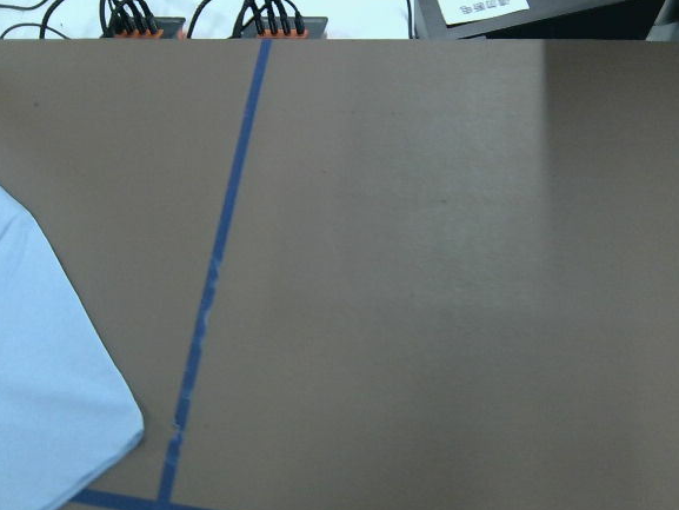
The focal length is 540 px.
Query: What distance separates the spot at (435, 189) from the camera?
Result: 430 millimeters
Query: What's the z-distance of the spot at (663, 430) from the camera?
Result: 345 millimeters
Query: How far is the spot at (281, 1) from me, looking through this camera?
Result: 635 millimeters
